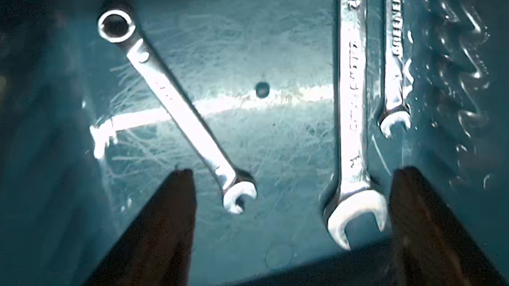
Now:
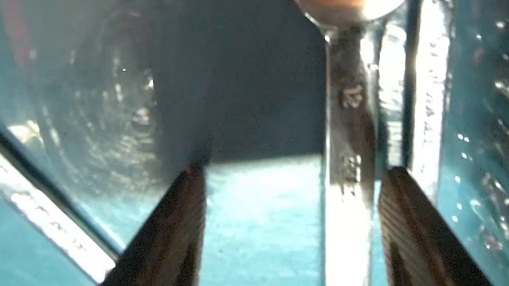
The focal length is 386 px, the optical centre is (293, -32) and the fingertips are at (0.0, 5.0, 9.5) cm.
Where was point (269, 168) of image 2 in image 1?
[306, 59]
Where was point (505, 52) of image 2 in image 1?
out of view
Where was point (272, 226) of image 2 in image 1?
[306, 102]
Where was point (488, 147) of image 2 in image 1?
[427, 28]
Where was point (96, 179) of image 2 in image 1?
[200, 67]
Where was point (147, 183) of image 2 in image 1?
[232, 69]
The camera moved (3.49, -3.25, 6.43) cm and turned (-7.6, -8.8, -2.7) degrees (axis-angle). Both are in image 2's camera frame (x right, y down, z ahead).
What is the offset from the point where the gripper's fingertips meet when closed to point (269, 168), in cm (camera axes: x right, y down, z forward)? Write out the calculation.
Match in image 1: (306, 59)
Lens distortion: small
Corrected for the turn = (306, 59) rotated by (7.6, 8.8, 2.7) degrees = (362, 9)
Parallax in y = 9 - 168 = -159 px
Pixels from centre = 9 - (-32) = 41 px
Depth = (focal length · move down - pixels from centre · move ahead) / parallax = (386 · (-3.25) - 41 · 6.43) / (-159) = (-1254.5 - 263.63) / (-159) = -1518.13 / (-159) = 9.5 cm
Right of the camera ≈ -0.6 cm
Down from the camera ≈ 4.6 cm
From the fingertips = (right, down, depth) - fingertips = (-0.6, 4.6, 9.5) - (0.0, 5.0, 9.5) = (-0.6, -0.4, 0.0) cm
Between the fingers? yes
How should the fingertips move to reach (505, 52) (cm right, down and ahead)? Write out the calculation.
Match in image 1: out of view, so can't triangulate
Estimated depth ≈ 8.1 cm
Right of the camera = (x - centre x) · depth / focal length = (505 - 293) · 8.1 / 386 = 4.4 cm
Down from the camera = (y - centre y) · depth / focal length = (52 - (-32)) · 8.1 / 386 = 1.8 cm
From the fingertips = (right, down, depth) - fingertips = (4.4, 1.8, 8.1) - (0.0, 5.0, 9.5) = (4.4, -3.2, -1.4) cm
Between the fingers? no
